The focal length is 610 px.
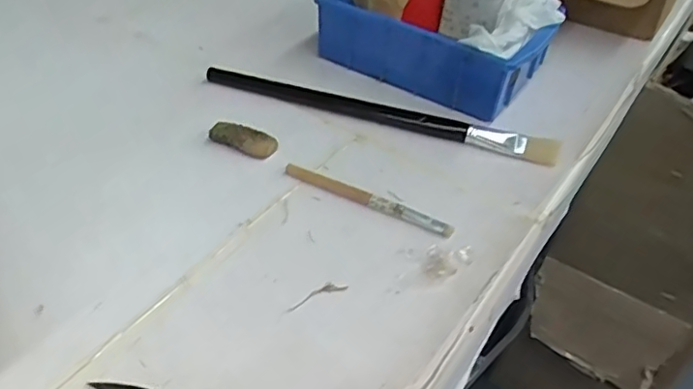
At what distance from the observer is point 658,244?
818 mm

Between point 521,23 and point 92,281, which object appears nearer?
point 92,281

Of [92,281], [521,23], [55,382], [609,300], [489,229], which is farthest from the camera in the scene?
[609,300]

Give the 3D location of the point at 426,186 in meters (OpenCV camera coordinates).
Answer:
(0.059, -0.006, 0.452)

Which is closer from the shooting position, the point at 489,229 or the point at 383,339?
the point at 383,339

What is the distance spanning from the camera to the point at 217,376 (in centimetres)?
33.1

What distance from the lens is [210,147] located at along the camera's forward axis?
18.61 inches

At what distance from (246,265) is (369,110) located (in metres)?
0.19

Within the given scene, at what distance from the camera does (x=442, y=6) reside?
0.56 meters

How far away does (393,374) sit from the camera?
1.086 ft

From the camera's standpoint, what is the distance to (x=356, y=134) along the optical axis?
0.49 m

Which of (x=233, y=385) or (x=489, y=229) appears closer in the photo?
(x=233, y=385)

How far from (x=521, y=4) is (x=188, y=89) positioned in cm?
29.9

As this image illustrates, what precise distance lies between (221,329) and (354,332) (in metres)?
0.08

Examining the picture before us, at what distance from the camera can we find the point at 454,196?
0.44m

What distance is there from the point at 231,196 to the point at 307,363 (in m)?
0.15

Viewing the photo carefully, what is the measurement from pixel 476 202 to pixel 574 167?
0.388 ft

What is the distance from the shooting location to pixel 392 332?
1.154ft

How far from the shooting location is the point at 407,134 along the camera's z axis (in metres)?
0.50

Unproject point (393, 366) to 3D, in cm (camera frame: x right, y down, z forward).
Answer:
(2.6, 9.4, 33.4)

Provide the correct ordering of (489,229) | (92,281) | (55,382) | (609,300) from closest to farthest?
(55,382) < (92,281) < (489,229) < (609,300)

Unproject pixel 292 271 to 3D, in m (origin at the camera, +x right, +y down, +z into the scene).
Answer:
(-0.034, 0.049, 0.389)

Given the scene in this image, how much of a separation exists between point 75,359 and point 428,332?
7.69 inches
